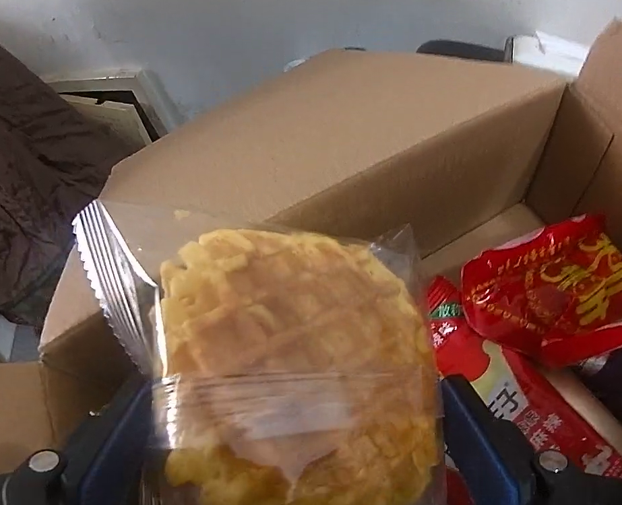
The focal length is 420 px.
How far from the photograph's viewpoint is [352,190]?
0.133 meters

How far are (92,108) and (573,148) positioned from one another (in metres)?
0.754

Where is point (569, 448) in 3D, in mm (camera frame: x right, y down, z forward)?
(87, 64, 106)

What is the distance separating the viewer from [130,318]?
3.63 inches

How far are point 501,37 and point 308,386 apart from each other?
0.380m

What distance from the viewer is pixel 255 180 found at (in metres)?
0.154

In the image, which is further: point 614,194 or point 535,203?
point 535,203

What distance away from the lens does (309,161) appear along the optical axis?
15.0 cm

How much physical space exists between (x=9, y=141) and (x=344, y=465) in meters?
0.613

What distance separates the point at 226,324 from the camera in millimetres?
89

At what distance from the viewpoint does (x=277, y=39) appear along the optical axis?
0.443 meters

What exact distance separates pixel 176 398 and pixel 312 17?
42.9 cm

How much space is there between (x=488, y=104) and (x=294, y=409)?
0.127m

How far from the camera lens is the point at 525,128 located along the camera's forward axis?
0.153 meters

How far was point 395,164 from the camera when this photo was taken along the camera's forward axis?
0.438 ft

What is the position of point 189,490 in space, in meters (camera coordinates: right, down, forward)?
(-0.025, 0.050, 0.075)

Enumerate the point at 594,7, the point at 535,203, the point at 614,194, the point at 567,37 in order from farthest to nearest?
the point at 567,37, the point at 594,7, the point at 535,203, the point at 614,194

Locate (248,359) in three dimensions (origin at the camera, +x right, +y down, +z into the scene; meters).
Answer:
(-0.013, 0.023, 0.086)

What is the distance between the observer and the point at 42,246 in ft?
1.632

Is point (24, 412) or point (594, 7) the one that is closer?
point (24, 412)

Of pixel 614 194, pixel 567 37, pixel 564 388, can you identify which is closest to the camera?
pixel 564 388

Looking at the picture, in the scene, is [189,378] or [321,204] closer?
[189,378]
